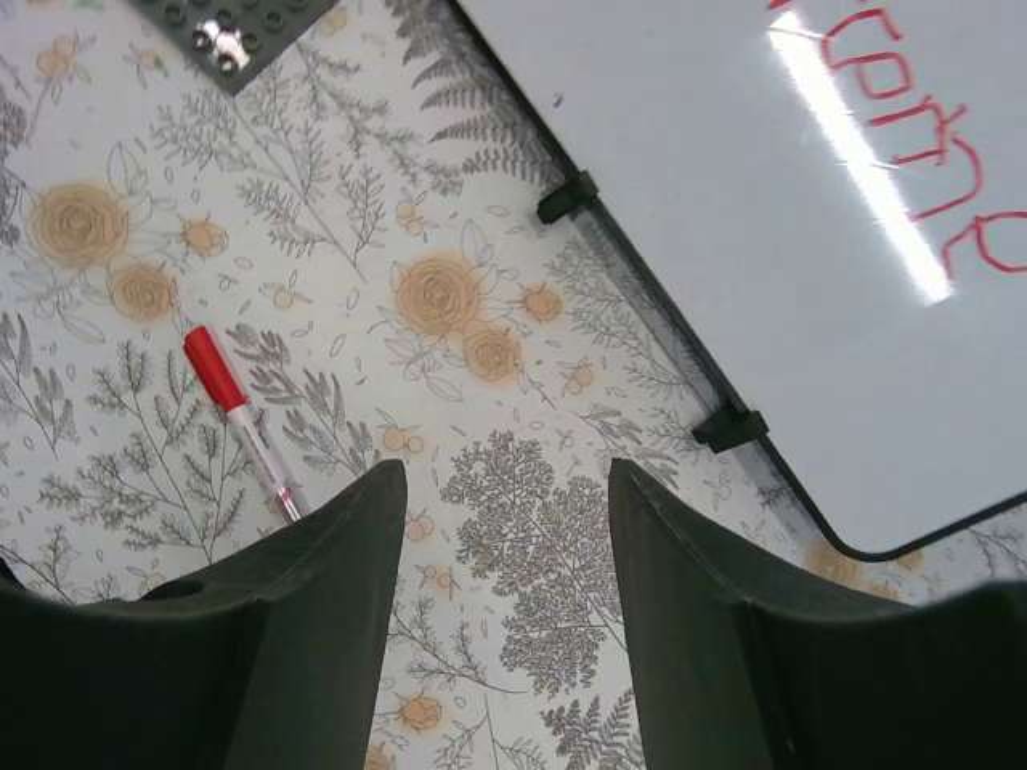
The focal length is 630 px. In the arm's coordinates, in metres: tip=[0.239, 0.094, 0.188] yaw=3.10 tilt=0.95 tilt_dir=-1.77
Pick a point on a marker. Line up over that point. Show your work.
Marker: pixel (215, 377)
Where the gripper would land: (436, 451)
Offset right in the image ≈ -0.107 m
Offset up in the image ≈ 0.036 m
Image right, in the arm's axes = (cos(yaw), sin(yaw)) = (cos(3.10), sin(3.10)) = (-0.999, 0.042)
Image up, in the arm's axes = (-sin(yaw), cos(yaw)) = (-0.042, -0.999)
Move = offset right * image right + offset up * image up = -0.107 * (-0.999, 0.042) + 0.036 * (-0.042, -0.999) = (0.105, -0.040) m
Target = tip + move = (0.239, 0.094) + (0.105, -0.040) = (0.344, 0.054) m
Length of the move = sqrt(0.105^2 + (-0.040)^2) = 0.112 m
Lined up to begin with (within 0.02 m)? 0.112 >= 0.02, so no
